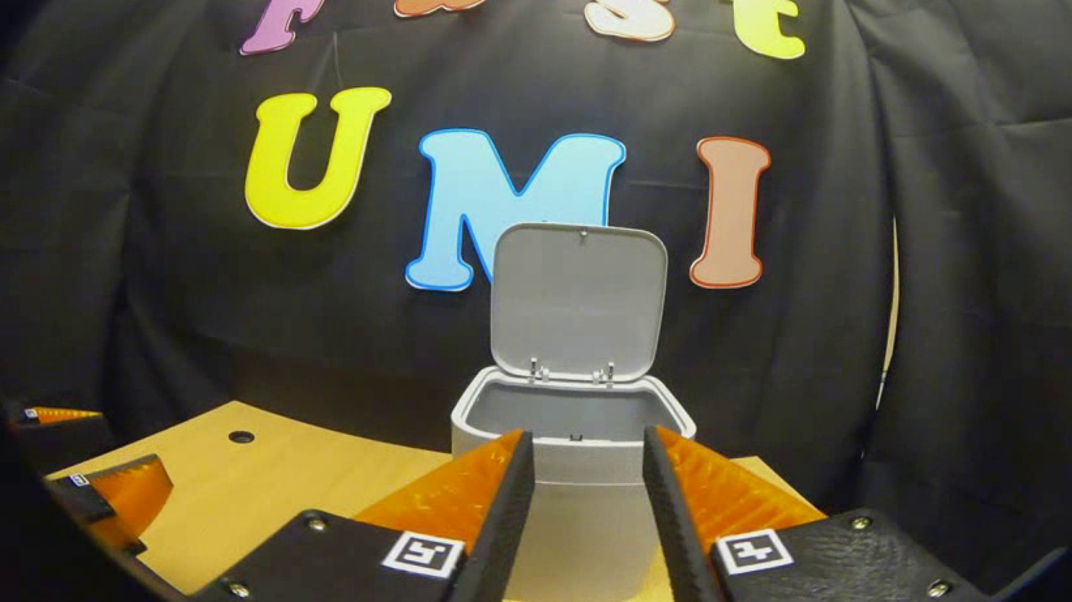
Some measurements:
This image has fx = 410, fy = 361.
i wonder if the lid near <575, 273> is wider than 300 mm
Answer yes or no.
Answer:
No.
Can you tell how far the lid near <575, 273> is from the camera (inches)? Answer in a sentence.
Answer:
The camera sees the lid near <575, 273> at a depth of 17.1 in.
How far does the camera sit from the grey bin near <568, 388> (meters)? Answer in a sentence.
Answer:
Looking through the camera, the grey bin near <568, 388> is about 0.444 m away.
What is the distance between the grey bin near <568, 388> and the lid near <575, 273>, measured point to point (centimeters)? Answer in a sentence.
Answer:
The distance from the grey bin near <568, 388> to the lid near <575, 273> is 14.9 cm.
